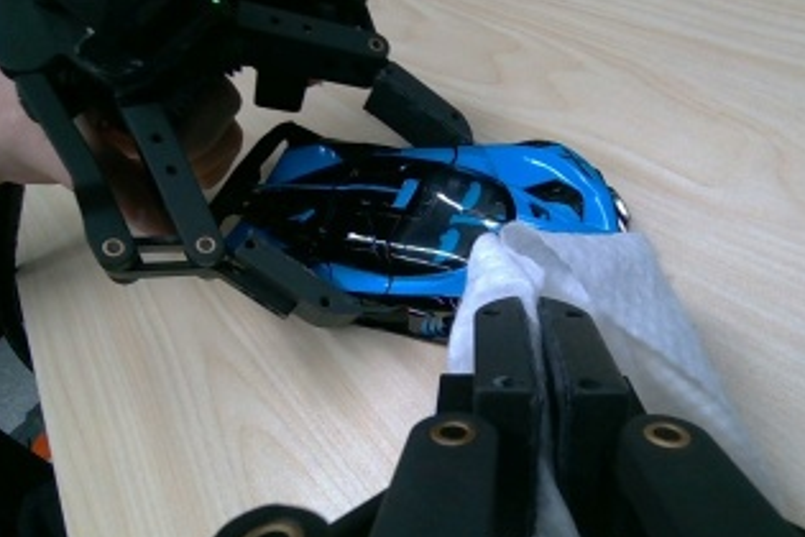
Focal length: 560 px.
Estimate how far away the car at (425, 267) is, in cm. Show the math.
Real size ≈ 6.3 cm
Edges: (425, 336), (427, 149)
Apparent size = √((427 - 425)² + (336 - 149)²) = 187 px
Depth = focal length × real size / apparent size = 560 × 6.3 / 187 = 18.9 cm
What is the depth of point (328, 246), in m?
0.182
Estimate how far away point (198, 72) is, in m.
0.172
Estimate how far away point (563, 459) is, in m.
0.078
